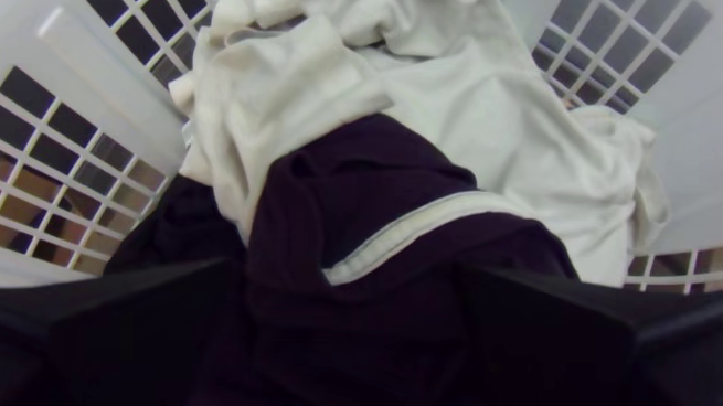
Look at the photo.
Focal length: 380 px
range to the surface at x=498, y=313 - 8.5 cm
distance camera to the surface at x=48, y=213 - 17.7 cm
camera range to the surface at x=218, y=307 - 10.0 cm
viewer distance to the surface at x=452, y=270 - 10.8 cm
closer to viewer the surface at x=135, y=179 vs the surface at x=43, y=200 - the surface at x=43, y=200
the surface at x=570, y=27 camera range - 18.5 cm
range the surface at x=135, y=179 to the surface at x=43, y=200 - 7.0 cm
